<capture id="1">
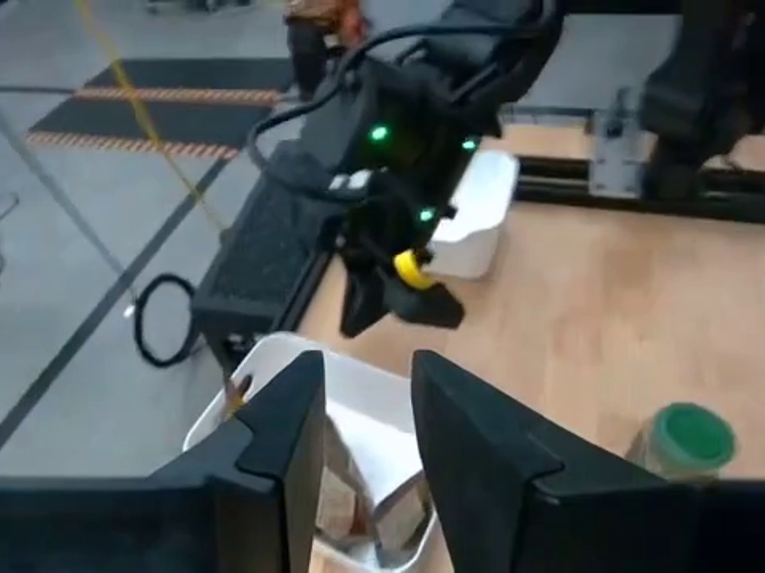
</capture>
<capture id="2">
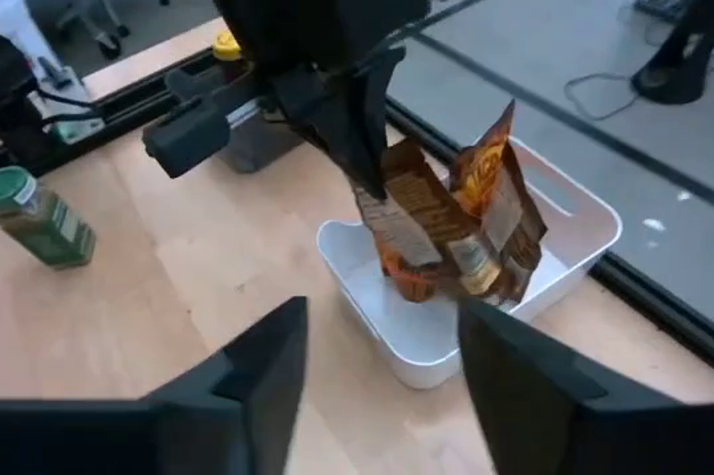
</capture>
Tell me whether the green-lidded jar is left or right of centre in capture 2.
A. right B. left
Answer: B
